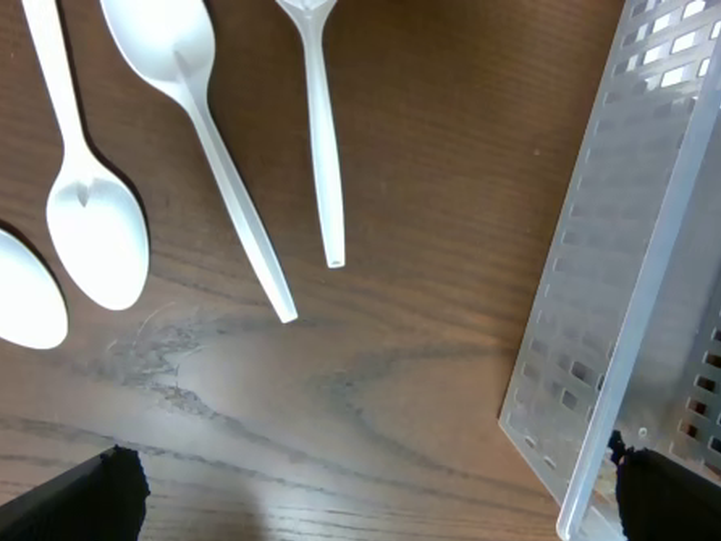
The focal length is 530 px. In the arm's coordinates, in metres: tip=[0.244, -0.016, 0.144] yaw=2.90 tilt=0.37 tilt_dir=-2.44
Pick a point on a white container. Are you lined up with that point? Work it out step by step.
White container: at (707, 338)
Going straight down, the gripper lands at: (297, 310)
Error right in the picture ≈ 0.223 m
Error up in the picture ≈ -0.020 m
Picture right, in the arm's axes = (cos(yaw), sin(yaw)) = (cos(2.90), sin(2.90)) = (-0.971, 0.239)
Picture up, in the arm's axes = (-sin(yaw), cos(yaw)) = (-0.239, -0.971)
Move = error right × picture right + error up × picture up = 0.223 × (-0.971, 0.239) + (-0.020) × (-0.239, -0.971) = (-0.212, 0.073) m
Goal = tip + move = (0.244, -0.016) + (-0.212, 0.073) = (0.032, 0.057) m
Length of the move = √((-0.212)² + 0.073²) = 0.224 m
Lined up (within 0.02 m)? 0.224 ≥ 0.02, so no
